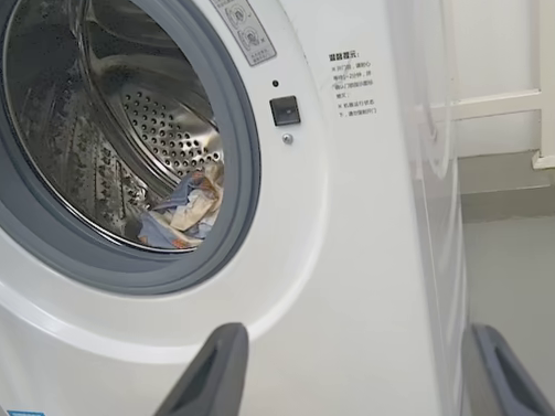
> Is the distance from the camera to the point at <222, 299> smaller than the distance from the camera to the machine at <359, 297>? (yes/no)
no
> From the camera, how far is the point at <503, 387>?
7.5 centimetres
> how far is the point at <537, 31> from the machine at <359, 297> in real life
82.7 centimetres
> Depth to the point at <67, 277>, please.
58.4 centimetres
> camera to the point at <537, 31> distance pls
102.7 centimetres
